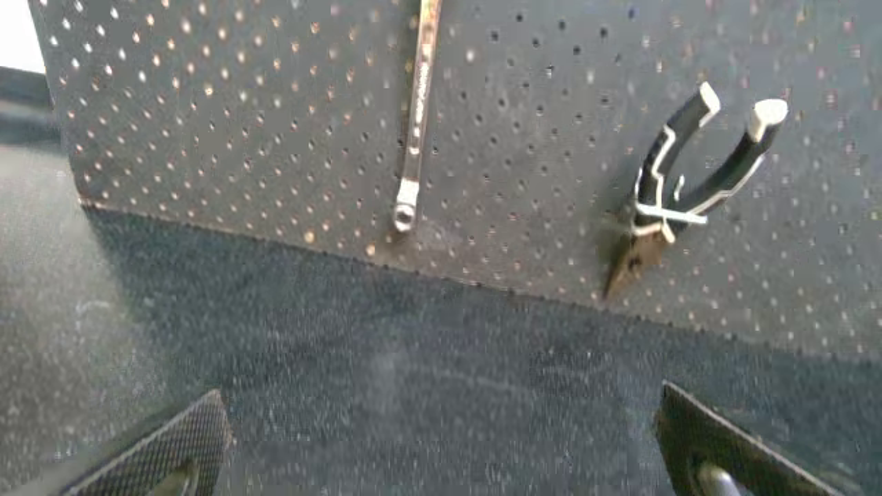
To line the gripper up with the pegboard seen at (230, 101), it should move one hundred sixty-four millimetres left and twenty-six millimetres up.
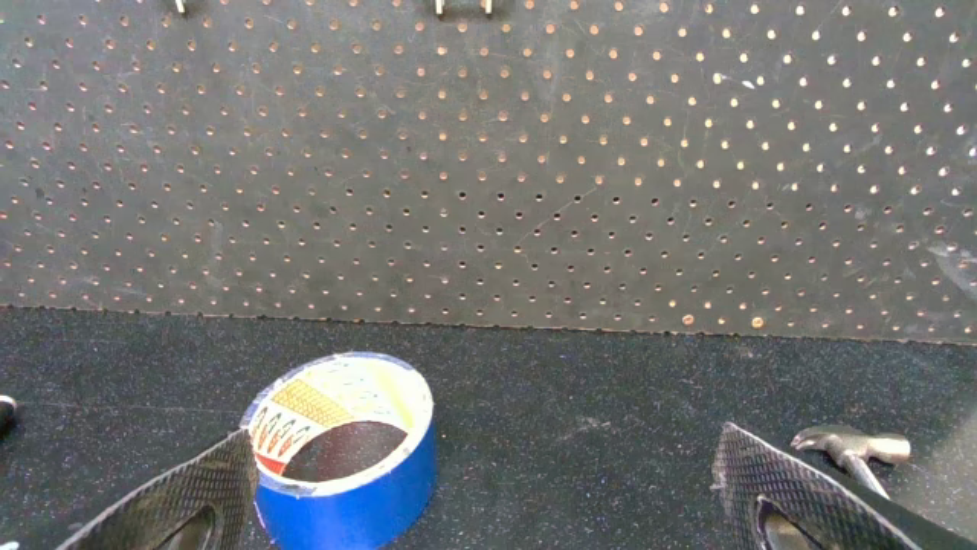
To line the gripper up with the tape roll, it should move fifty-nine millimetres left and one hundred fourteen millimetres down.
